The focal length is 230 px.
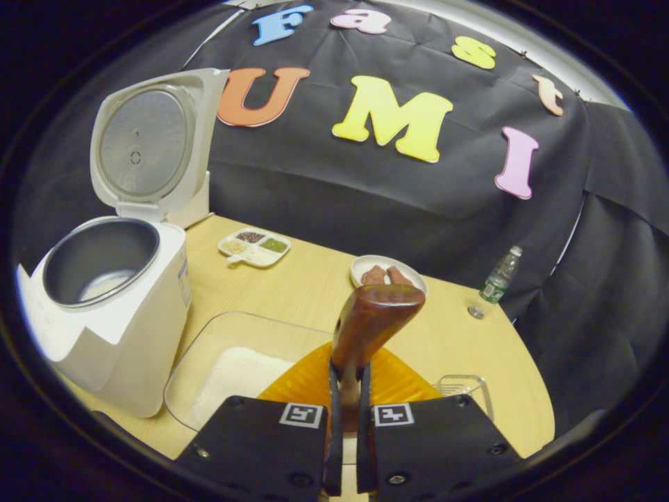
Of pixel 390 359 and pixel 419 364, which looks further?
pixel 419 364

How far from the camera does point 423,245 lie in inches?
28.21

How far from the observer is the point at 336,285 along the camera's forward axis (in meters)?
0.49

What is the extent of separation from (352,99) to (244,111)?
1.187ft

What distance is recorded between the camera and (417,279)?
55.9cm

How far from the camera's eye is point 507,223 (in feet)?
2.13

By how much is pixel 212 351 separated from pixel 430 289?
0.54 metres

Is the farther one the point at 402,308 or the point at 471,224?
the point at 471,224

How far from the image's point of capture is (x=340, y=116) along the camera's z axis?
0.60 meters

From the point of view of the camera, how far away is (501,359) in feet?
1.07

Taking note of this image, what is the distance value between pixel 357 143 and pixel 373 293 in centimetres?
67.5

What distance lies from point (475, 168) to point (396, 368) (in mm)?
781

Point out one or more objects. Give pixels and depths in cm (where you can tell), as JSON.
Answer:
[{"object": "wooden spoon", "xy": [376, 314], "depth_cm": 7.7}, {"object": "small clear container", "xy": [465, 387]}, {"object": "plastic bottle", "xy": [497, 282], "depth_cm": 43.1}, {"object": "cooker", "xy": [129, 335]}]

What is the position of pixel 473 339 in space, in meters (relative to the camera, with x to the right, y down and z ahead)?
(0.303, 0.221, 0.386)

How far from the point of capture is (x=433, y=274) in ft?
2.47

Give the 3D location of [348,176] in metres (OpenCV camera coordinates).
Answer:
(0.040, -0.262, 0.661)

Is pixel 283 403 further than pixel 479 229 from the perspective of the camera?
No

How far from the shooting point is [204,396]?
181 millimetres
